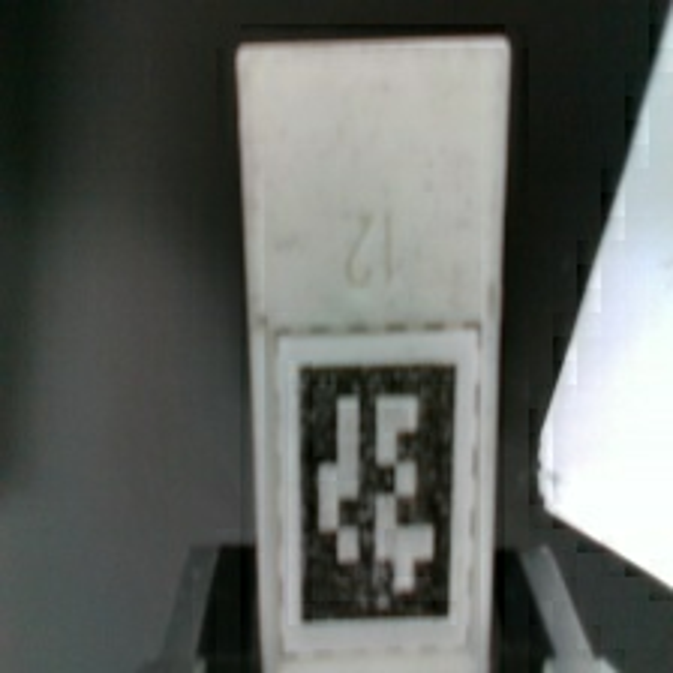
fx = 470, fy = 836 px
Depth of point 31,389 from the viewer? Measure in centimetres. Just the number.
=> 10.8
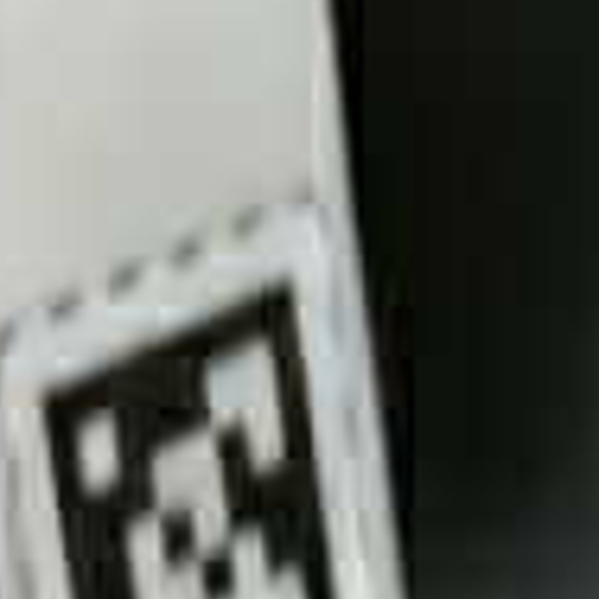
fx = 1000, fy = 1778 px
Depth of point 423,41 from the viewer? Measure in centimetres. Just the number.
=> 10.7
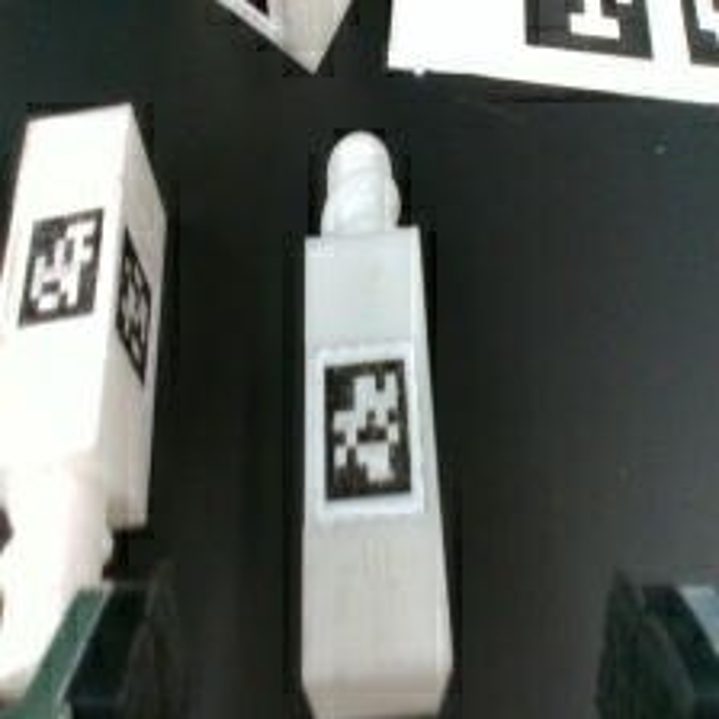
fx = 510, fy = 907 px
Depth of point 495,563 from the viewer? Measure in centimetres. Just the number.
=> 13.7
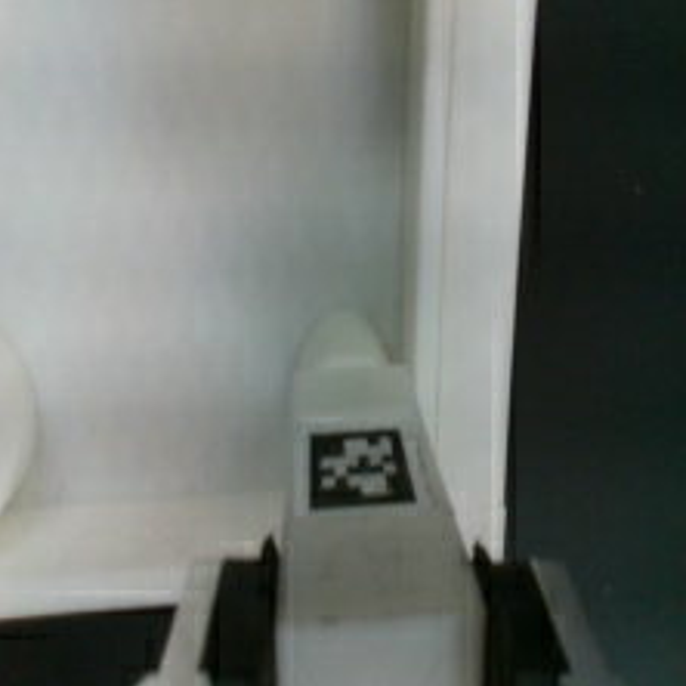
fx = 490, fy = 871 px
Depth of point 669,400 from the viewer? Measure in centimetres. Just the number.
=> 17.4
